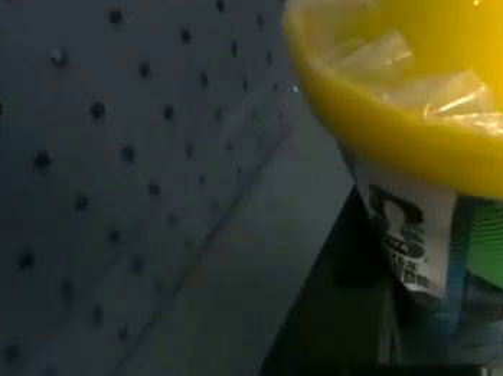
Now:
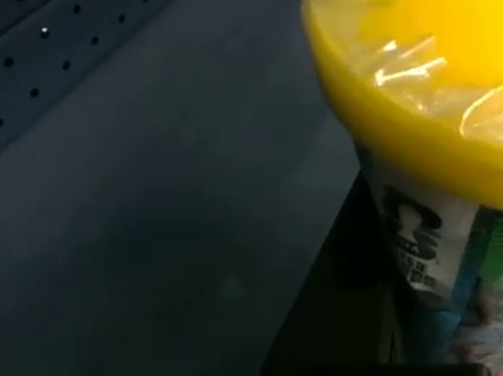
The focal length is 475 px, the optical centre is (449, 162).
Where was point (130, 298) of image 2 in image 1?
out of view
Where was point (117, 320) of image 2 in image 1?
out of view
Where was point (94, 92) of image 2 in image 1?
[221, 287]
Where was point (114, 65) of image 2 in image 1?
[238, 247]
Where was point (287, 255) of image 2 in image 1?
out of view
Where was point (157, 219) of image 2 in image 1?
out of view
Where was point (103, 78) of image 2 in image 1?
[228, 267]
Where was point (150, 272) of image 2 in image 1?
out of view
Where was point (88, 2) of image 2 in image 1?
[211, 179]
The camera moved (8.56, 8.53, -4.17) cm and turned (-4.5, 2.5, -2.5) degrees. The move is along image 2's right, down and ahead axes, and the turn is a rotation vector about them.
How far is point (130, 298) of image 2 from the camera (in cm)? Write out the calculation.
Match in image 1: out of view, so can't triangulate
Depth ≈ 23.1 cm
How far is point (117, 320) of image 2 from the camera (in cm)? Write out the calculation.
Match in image 1: out of view, so can't triangulate
Depth ≈ 22.5 cm
